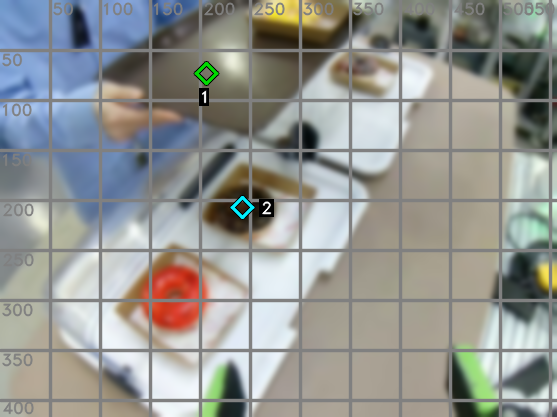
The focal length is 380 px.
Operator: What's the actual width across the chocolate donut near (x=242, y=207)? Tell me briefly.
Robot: Probably around 9.5 centimeters.
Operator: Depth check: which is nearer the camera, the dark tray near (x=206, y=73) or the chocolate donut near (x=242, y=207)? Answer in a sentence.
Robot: That's the dark tray.
